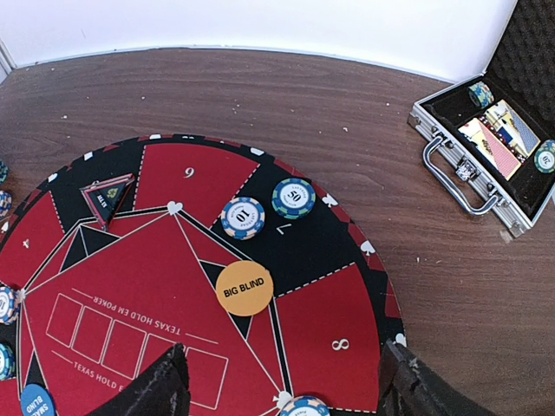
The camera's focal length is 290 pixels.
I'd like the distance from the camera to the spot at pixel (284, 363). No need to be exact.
0.21 meters.
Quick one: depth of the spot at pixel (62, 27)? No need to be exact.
0.41 meters.
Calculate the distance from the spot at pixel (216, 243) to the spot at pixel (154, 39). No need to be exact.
0.42 meters.
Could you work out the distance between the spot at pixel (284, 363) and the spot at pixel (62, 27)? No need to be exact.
0.70 meters.
